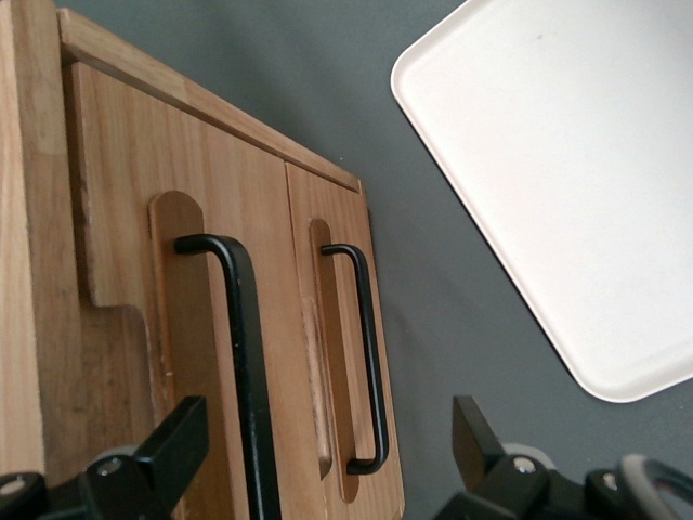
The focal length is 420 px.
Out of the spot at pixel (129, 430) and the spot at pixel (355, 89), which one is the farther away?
The spot at pixel (355, 89) is further away.
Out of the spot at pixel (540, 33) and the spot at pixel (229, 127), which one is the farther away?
The spot at pixel (540, 33) is further away.
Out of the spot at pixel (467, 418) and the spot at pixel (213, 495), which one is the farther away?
The spot at pixel (213, 495) is further away.
